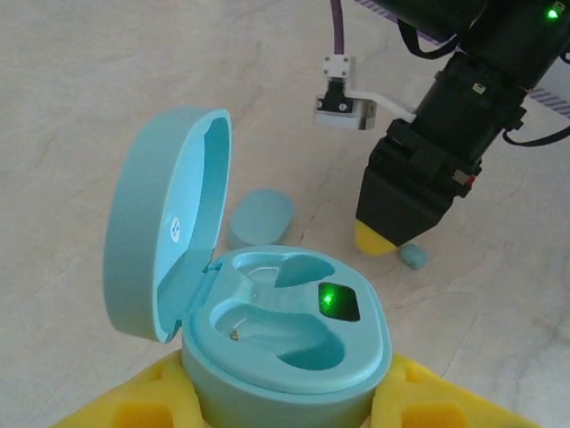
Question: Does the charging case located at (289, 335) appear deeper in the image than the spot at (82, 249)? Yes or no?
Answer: No.

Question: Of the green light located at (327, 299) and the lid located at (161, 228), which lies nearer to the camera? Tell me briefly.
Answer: Going with the lid.

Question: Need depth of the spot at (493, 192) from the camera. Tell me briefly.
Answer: Maybe 453 mm.

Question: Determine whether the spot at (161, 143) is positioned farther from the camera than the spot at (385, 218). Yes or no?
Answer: No.

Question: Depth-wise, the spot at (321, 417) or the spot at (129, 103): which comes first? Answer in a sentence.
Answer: The spot at (321, 417) is closer.

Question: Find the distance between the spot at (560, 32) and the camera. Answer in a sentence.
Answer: The depth is 258 mm.

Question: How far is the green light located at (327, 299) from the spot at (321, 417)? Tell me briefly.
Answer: Roughly 30 mm.

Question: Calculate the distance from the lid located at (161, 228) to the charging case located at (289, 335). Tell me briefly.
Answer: Around 32 mm.

